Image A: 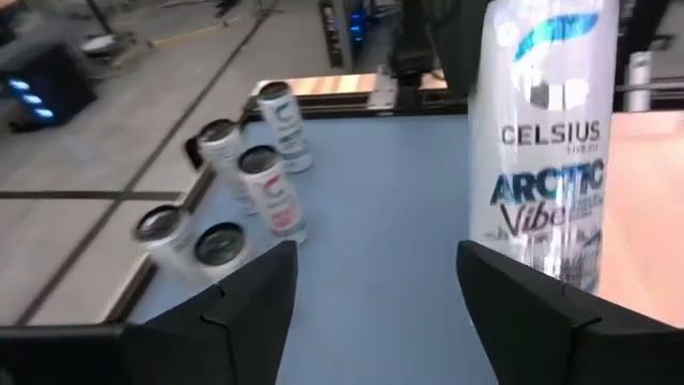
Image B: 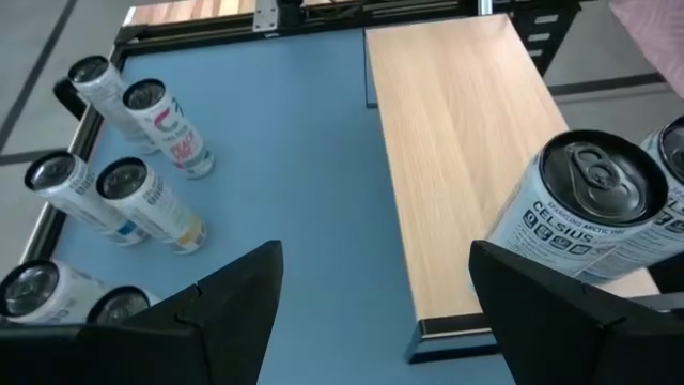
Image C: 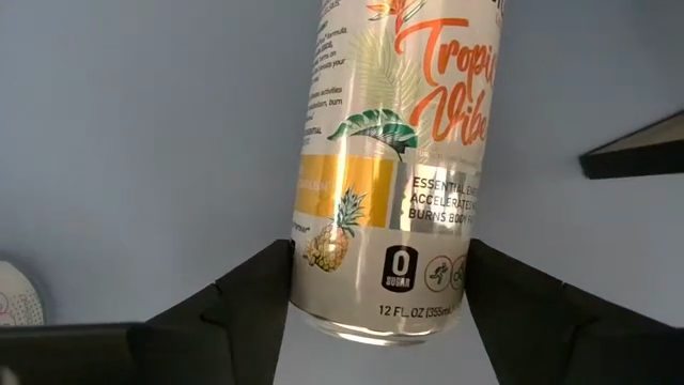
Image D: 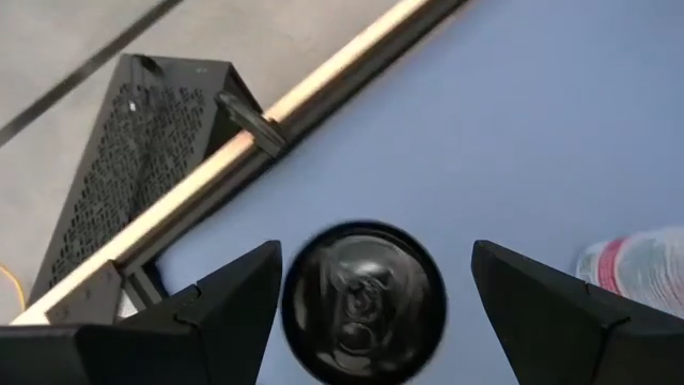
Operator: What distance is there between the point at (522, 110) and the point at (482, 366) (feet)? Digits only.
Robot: 0.8
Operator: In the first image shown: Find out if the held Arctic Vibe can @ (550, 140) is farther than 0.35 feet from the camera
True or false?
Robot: True.
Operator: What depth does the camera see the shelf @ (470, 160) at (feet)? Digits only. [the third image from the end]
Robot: 1.3
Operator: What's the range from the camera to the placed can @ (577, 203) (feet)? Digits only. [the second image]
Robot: 0.5
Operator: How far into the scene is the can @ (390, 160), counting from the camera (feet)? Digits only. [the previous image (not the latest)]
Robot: 0.3
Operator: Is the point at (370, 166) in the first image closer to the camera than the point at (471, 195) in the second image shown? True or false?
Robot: False.
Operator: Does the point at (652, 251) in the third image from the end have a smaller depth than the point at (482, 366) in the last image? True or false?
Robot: True.
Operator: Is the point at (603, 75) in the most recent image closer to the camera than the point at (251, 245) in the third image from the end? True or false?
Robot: True.
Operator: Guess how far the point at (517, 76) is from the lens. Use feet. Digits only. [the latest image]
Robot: 1.1
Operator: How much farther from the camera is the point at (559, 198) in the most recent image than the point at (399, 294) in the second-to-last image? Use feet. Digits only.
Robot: 0.7
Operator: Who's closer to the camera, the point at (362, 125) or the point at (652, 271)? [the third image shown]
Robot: point at (362, 125)
